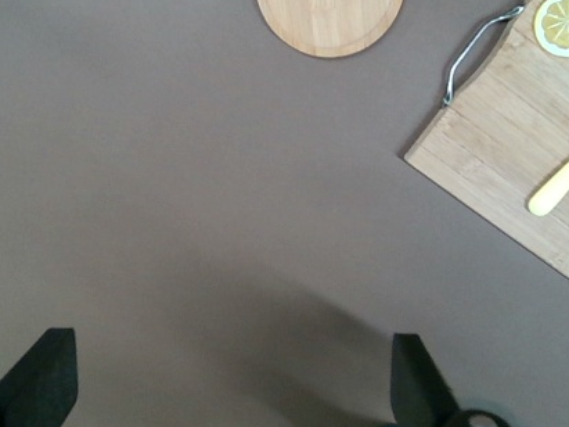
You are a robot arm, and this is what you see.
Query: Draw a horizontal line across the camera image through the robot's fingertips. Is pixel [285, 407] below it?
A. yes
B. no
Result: A
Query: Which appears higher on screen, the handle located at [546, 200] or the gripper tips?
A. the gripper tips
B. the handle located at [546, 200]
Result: B
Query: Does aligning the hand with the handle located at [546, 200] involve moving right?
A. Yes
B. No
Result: A
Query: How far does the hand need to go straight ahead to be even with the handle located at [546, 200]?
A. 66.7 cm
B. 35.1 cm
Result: B
